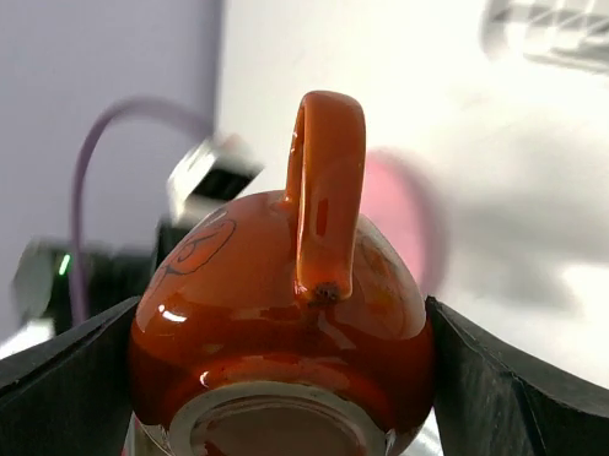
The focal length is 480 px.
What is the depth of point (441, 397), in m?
0.125
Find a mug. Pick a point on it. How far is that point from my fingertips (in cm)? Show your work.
Where the fingertips would meet: at (284, 310), depth ≈ 14.9 cm
Mug: at (283, 345), depth ≈ 10.1 cm
Ahead = object depth − fingertip depth = 10.1 − 14.9 = -4.8 cm
Right of the fingertips ≈ 0.1 cm
Down from the fingertips ≈ 0.1 cm
Total distance = √(ahead² + right² + down²) = √((-4.8)² + 0.1² + 0.1²) = 4.8 cm
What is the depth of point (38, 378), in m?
0.087
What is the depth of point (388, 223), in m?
0.536
